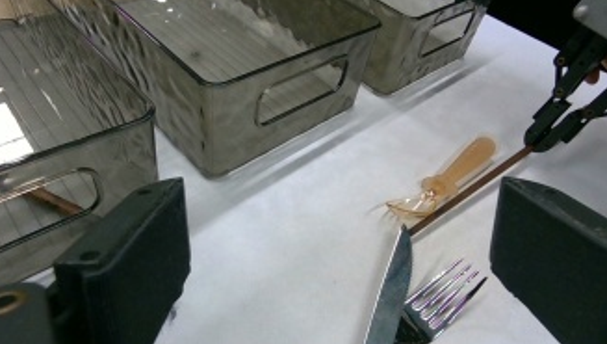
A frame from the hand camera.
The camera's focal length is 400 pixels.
(1) Where along the depth axis is pixel [333, 264], counting from the camera?
Solution: 9.3 inches
(2) Compute the depth of pixel [281, 318] in camera coordinates.
Solution: 8.3 inches
(3) I want to know how far pixel [208, 313] is from the camera.
Solution: 8.1 inches
(4) Camera distance of pixel [331, 240]?
Solution: 9.8 inches
(5) Let me know the depth of pixel [496, 138].
Solution: 13.7 inches
